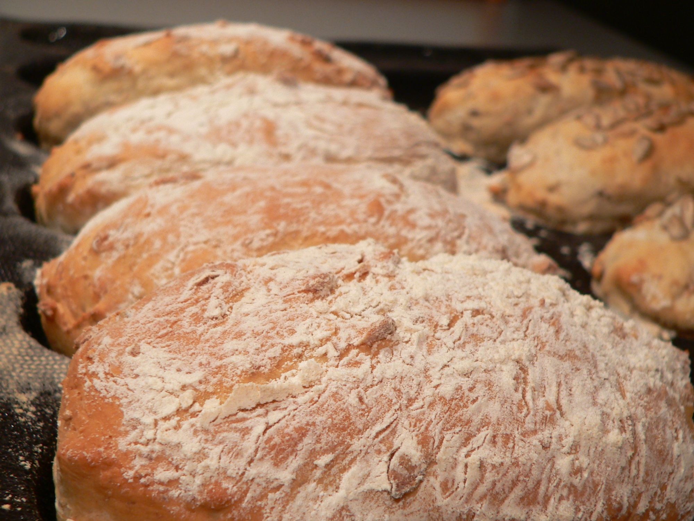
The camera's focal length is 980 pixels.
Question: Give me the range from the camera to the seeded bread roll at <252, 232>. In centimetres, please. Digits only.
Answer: 25.8

